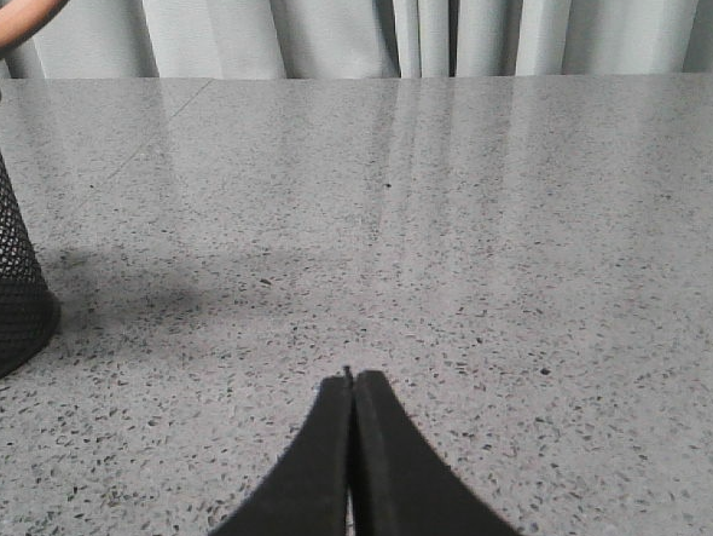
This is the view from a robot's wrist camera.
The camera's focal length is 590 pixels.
### Of the two, point (434, 460) and point (183, 71), which one is farther back?
point (183, 71)

### Is it point (430, 531) or point (291, 140) that's farther from the camera?
point (291, 140)

### I want to know how far point (430, 531) is from point (134, 270). Say it as you would aloud.
twenty-five centimetres

### Please tell me the depth of point (134, 270) as seen from the camera. Say it as you would aloud.
twenty-eight centimetres

### If you measured straight from point (291, 140) to point (289, 450) with a ruler, what would you get? Say it as you would aloud.
thirty-seven centimetres

### Is the camera closer to point (289, 450) than to point (267, 139)?
yes

### Measure the straight-line distance from point (267, 139) to point (183, 71). Say it as you would aloud.
twenty-two centimetres

